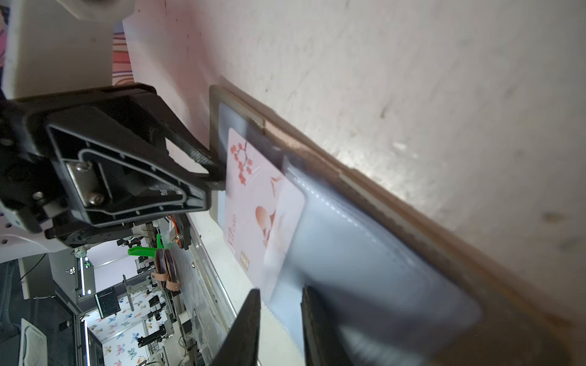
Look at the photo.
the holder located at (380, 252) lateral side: right
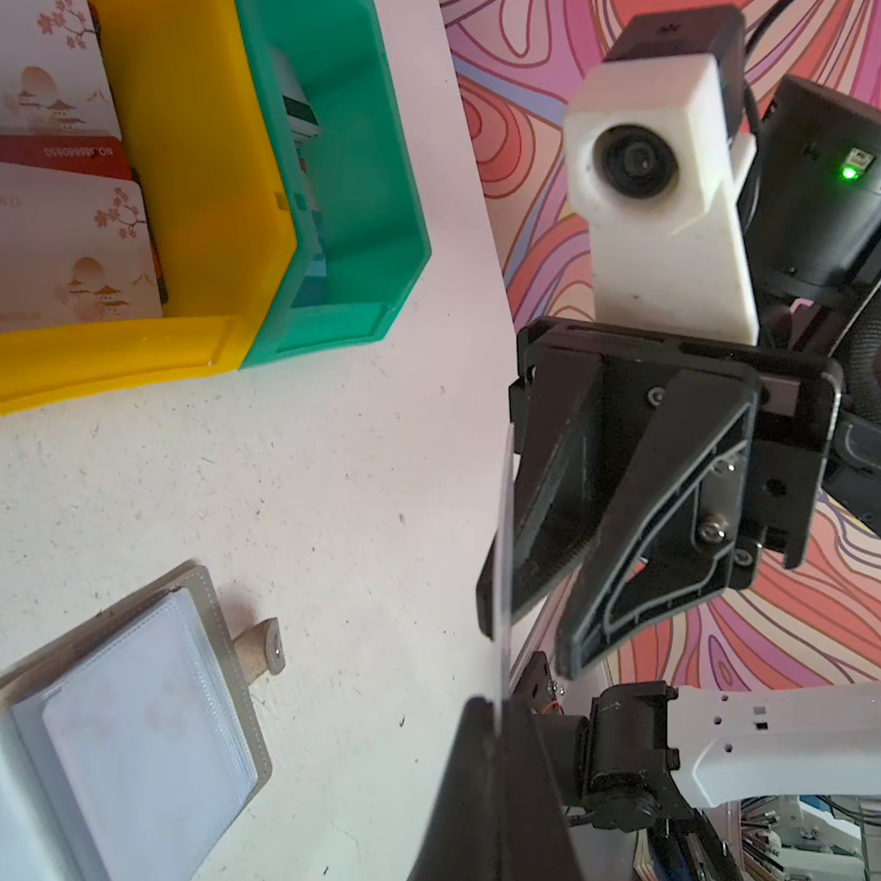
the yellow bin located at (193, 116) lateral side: left
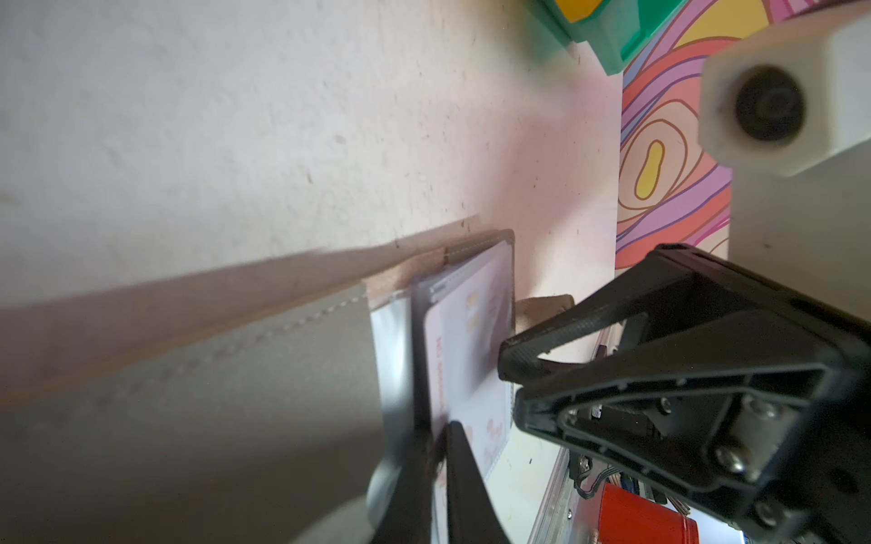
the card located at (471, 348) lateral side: right
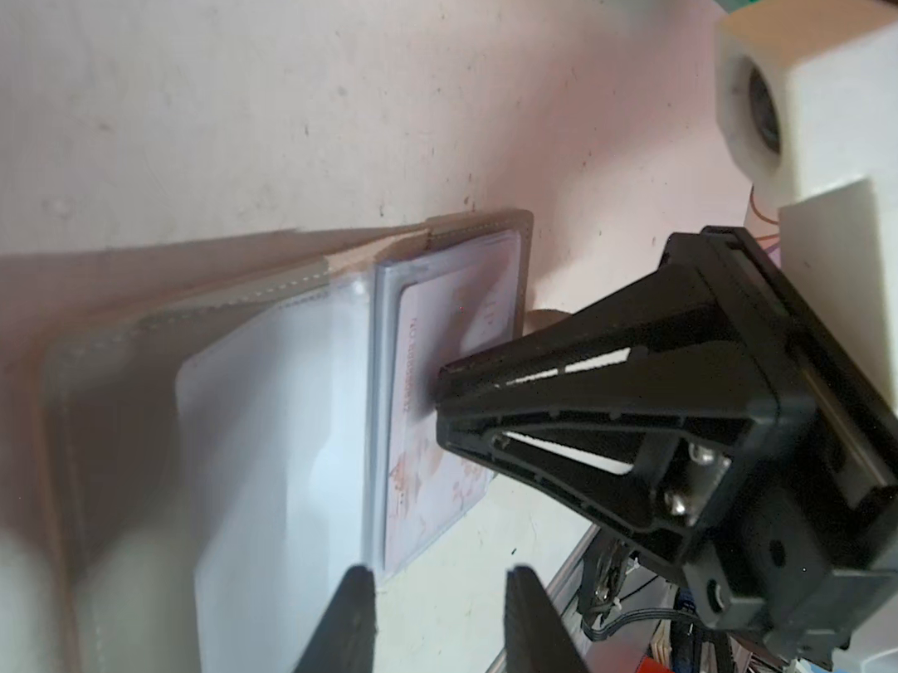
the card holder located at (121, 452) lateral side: left
